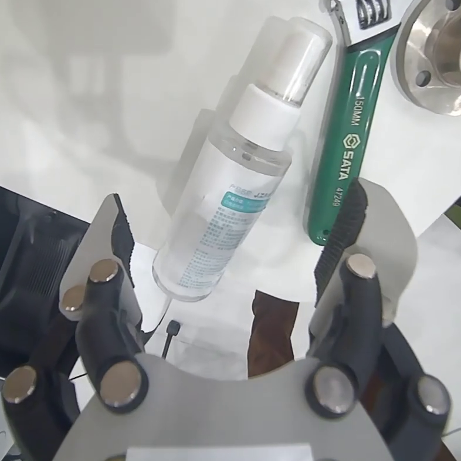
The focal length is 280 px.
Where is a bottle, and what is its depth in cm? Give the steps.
Position in the image: (242, 162)
Edge pixels: (206, 139), (279, 182)
Apparent size = √((279 − 206)² + (182 − 139)²) = 85 px
Real size ≈ 3.7 cm
Distance = focal length × real size / apparent size = 280 × 3.7 / 85 = 12.2 cm
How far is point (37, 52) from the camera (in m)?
0.132
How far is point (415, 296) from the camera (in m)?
1.042
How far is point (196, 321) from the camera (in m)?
1.136
